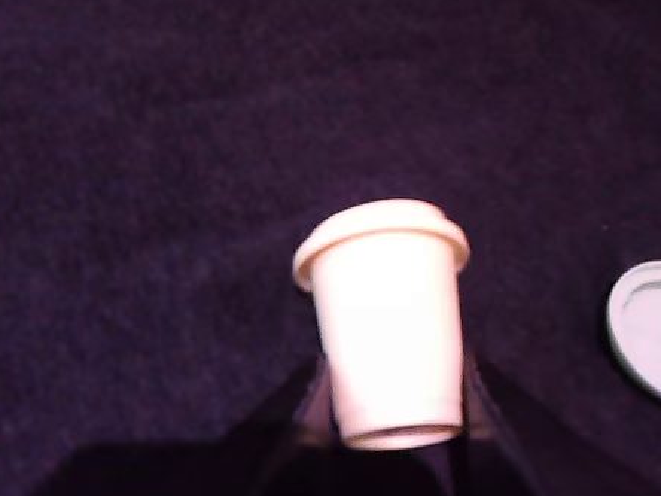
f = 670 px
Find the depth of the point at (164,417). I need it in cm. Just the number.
13.4

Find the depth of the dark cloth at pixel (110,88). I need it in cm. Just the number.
18.2

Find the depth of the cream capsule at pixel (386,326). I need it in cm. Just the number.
11.6

